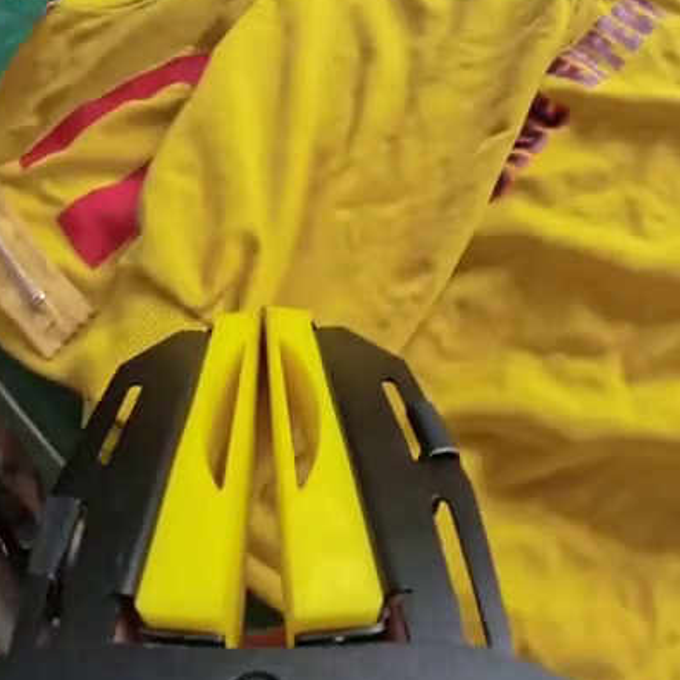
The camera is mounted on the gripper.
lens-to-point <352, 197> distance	22.0 centimeters
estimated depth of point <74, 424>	23.0 centimeters
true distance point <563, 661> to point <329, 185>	23.5 centimeters
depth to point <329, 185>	22.2 centimeters
